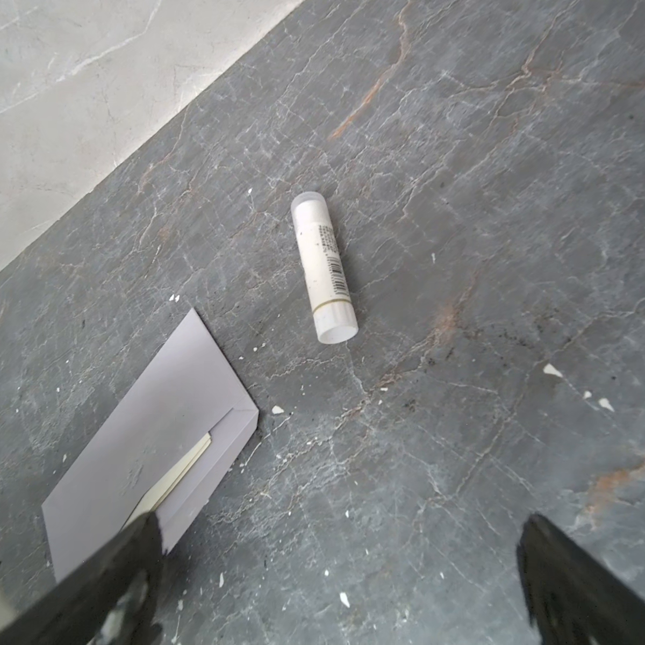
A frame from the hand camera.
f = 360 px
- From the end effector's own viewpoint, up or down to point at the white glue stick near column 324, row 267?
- up
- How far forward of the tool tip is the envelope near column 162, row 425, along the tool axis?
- 15.6 cm
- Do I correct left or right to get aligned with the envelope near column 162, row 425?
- left
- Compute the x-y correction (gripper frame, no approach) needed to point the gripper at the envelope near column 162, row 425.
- 13.7 cm to the left, 10.4 cm down
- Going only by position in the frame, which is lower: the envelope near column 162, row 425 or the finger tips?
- the finger tips
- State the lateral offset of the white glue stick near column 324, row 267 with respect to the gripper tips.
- 0.9 cm to the left
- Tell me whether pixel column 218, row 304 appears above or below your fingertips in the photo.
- above
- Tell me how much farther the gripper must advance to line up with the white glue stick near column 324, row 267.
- 15.2 cm
